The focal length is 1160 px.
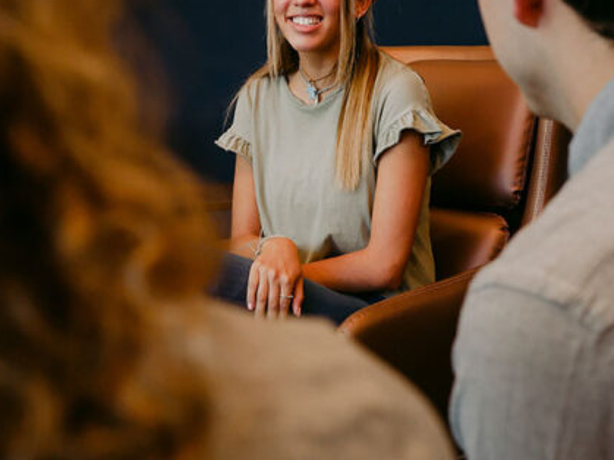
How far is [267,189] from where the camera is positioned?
3.00 meters

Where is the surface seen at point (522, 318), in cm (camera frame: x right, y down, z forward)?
(15, 6, 83)

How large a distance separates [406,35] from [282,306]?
1.87m

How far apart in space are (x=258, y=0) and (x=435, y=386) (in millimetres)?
1914

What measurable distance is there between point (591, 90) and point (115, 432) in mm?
820

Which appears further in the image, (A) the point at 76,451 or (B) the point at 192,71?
(B) the point at 192,71

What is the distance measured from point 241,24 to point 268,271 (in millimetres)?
1663

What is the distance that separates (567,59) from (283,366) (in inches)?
29.7

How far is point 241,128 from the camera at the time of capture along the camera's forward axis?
3.06m

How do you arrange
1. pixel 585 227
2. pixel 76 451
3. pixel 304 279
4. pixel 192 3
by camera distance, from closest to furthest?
pixel 76 451 < pixel 585 227 < pixel 304 279 < pixel 192 3

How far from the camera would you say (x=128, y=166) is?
0.45m

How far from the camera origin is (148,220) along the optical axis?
0.45 meters

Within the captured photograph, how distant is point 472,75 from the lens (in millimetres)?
2962

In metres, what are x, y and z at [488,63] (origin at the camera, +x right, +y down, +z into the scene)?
(0.47, -0.43, 3.01)

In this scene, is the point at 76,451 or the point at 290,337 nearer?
the point at 76,451

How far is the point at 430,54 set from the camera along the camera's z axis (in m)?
3.30

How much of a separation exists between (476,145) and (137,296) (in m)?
2.51

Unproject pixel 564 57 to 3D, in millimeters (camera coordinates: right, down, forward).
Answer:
(256, -171, 1154)

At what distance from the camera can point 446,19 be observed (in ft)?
13.7

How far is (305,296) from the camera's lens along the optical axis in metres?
2.62

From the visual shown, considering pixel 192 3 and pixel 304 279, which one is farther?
pixel 192 3

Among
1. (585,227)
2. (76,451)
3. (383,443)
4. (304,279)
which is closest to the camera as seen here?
(76,451)

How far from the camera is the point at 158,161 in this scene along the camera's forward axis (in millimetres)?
485
